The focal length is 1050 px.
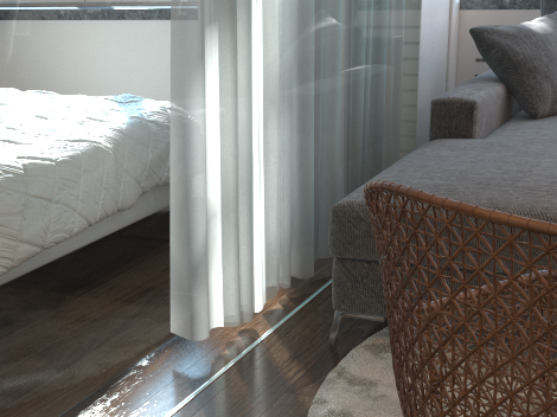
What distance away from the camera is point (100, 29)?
6.73 ft

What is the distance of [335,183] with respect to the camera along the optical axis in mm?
3441

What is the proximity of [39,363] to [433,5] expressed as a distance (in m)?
2.86

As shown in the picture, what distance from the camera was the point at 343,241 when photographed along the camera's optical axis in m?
2.82

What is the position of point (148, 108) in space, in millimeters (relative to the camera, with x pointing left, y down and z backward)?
(277, -212, -2252)

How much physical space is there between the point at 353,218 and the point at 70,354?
39.8 inches

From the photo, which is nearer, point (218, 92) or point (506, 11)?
point (218, 92)

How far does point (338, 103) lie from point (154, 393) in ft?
4.43

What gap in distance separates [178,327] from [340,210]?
60cm

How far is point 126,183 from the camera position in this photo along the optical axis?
7.17 feet

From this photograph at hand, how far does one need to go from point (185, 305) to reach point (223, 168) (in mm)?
365

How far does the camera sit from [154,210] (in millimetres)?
2310

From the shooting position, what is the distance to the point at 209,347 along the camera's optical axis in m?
2.63

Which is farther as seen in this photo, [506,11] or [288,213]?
[506,11]

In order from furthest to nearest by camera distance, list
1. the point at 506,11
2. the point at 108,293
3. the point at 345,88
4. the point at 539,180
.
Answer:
the point at 506,11 → the point at 345,88 → the point at 539,180 → the point at 108,293

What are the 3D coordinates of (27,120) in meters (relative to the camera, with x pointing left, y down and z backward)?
(0.44, -0.16, -1.85)

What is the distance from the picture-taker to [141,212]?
225 cm

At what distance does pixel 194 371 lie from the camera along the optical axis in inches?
101

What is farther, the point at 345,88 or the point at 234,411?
the point at 345,88

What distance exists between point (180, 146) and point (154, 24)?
11.5 inches

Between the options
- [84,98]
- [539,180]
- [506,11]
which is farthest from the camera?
[506,11]

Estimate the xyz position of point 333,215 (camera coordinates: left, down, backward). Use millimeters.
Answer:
(-144, 19, -2818)

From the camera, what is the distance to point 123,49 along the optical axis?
2140 mm
